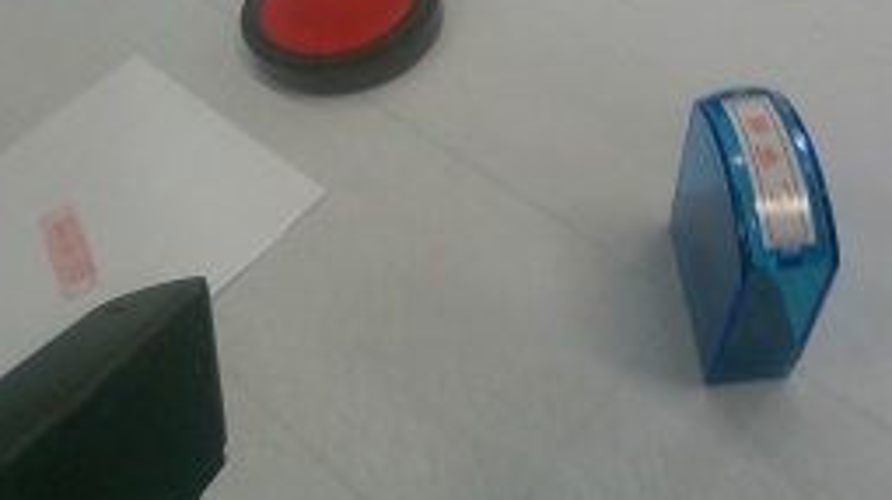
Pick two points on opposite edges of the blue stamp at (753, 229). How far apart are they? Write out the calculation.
Physical size ~ 7.0 cm
Edge pixels: (734, 88), (775, 379)
Size in pixels = sqrt((775 - 734)**2 + (379 - 88)**2) = 294 px
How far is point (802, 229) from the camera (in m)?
0.147
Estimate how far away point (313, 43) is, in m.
0.248
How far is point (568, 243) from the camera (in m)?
0.215
